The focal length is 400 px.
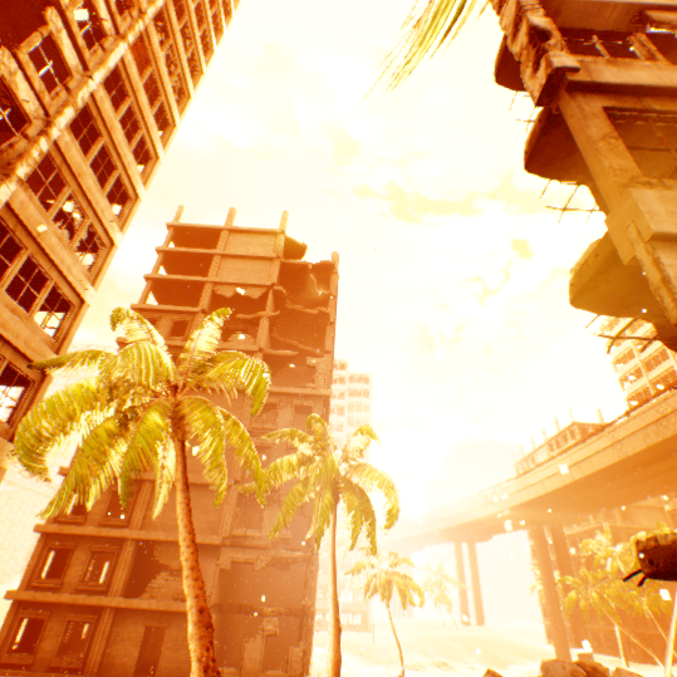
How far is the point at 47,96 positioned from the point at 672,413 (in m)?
42.5

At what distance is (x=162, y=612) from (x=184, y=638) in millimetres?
1699

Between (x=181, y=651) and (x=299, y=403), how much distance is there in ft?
46.2

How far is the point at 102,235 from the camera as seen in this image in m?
15.6

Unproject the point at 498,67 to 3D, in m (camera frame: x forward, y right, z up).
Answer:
(8.27, 3.31, 5.66)

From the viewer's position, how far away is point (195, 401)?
11.4 meters

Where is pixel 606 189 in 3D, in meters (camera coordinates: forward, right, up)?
(4.55, 3.02, 1.70)

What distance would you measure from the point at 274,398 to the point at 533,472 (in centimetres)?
4013

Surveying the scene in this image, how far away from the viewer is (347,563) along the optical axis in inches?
2513

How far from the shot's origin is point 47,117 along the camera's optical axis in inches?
489

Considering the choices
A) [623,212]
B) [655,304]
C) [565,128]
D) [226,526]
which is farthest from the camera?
[226,526]

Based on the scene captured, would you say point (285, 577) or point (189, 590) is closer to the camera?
point (189, 590)

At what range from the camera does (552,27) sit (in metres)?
6.28

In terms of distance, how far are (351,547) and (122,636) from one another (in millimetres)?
12717

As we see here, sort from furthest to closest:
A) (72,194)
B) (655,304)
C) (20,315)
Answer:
1. (72,194)
2. (20,315)
3. (655,304)

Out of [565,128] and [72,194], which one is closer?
[565,128]

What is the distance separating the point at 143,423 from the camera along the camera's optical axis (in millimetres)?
9883

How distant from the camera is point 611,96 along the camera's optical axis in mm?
5533

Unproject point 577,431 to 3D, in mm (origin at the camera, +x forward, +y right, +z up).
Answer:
(67468, 39338, -15287)

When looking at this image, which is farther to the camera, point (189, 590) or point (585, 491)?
point (585, 491)

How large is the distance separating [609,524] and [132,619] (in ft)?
212

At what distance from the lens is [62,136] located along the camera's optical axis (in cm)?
1278

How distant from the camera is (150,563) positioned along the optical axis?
81.8ft
